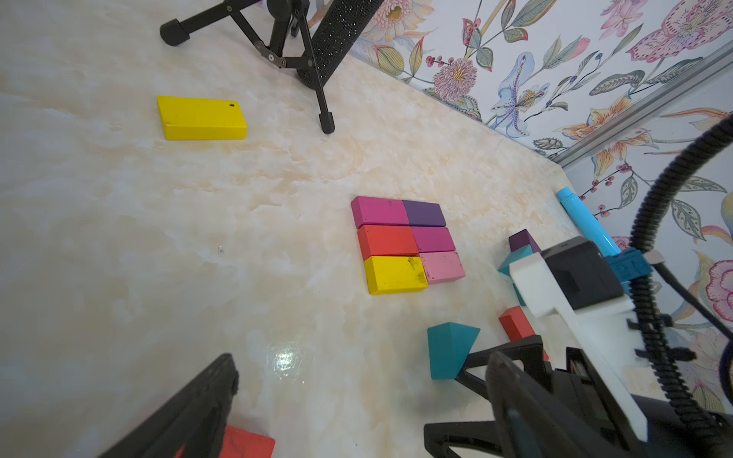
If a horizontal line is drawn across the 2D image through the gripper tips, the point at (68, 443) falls below it.
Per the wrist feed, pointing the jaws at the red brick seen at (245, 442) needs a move down.
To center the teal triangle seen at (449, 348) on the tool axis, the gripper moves 0.07 m right and 0.09 m down.
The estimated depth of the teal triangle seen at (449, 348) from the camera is 0.21 m.
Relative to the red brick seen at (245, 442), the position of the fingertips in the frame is higher.
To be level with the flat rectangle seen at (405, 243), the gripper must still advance 0.16 m.
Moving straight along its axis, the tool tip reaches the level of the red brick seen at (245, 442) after 0.01 m.
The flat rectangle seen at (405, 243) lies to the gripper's right.
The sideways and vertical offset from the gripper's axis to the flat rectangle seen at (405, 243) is 0.04 m right and 0.05 m down.
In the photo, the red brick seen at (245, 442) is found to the left of the gripper.
